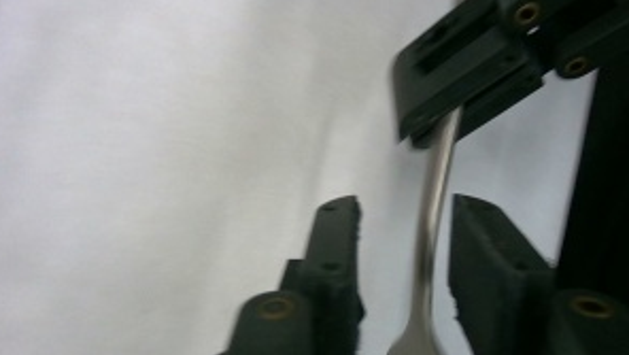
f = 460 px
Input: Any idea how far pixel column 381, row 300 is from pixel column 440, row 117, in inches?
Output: 3.0 in.
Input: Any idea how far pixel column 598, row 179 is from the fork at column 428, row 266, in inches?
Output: 7.3 in.
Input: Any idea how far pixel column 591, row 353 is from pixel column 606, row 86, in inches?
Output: 8.8 in.
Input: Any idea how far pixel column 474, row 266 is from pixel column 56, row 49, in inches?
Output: 6.0 in.
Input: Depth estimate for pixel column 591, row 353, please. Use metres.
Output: 0.054 m.
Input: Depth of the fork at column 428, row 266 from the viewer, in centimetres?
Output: 9.5 cm.
